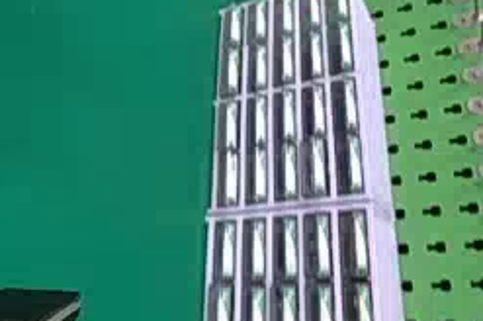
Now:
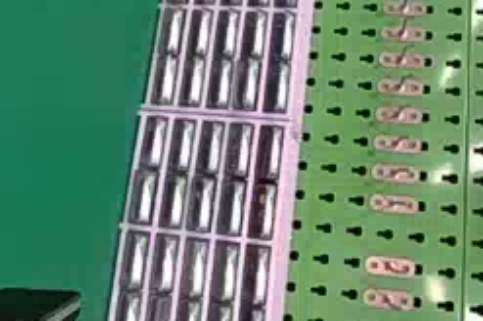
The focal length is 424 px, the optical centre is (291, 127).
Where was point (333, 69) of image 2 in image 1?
[416, 129]
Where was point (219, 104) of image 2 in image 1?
[288, 195]
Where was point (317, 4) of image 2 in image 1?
[382, 64]
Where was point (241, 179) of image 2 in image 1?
[325, 281]
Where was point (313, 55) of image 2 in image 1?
[389, 119]
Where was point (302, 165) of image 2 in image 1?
[402, 248]
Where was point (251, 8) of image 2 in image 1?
[305, 84]
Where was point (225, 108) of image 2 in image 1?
[295, 199]
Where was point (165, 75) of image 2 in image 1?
[227, 174]
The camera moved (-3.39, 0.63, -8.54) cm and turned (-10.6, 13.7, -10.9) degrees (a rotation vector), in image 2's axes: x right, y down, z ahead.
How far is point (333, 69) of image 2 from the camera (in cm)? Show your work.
Same point in image 1: (416, 129)
Lens distortion: small
Without the rotation = (416, 129) rotated by (10.6, -13.7, 10.9) degrees = (317, 65)
Shift in x = 317 − 333 = -16 px
Pixels from centre = 317 − 291 = 26 px
Depth = (focal length × move right − pixels from centre × move ahead) / shift = (424 × (-3.39) − 26 × (-8.54)) / (-16) = (-1437.36 − (-222.04)) / (-16) = -1215.32 / (-16) = 76.0 cm
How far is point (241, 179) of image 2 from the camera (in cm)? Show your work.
Same point in image 1: (325, 281)
Lens distortion: small
Without the rotation = (325, 281) rotated by (10.6, -13.7, 10.9) degrees = (202, 193)
Shift in x = 202 − 241 = -39 px
Pixels from centre = 202 − 291 = -89 px
Depth = (focal length × move right − pixels from centre × move ahead) / shift = (424 × (-3.39) − (-89) × (-8.54)) / (-39) = (-1437.36 − 760.06) / (-39) = -2197.42 / (-39) = 56.3 cm
